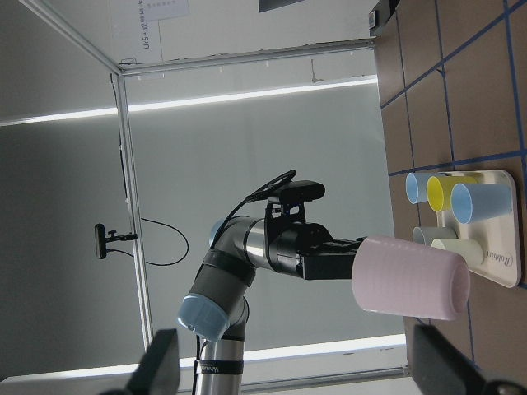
Prompt: Let's figure out how wide the light blue cup at pixel (x=476, y=202) is. Roughly is fine. Say it as you would aloud.
Response: sixty-six millimetres

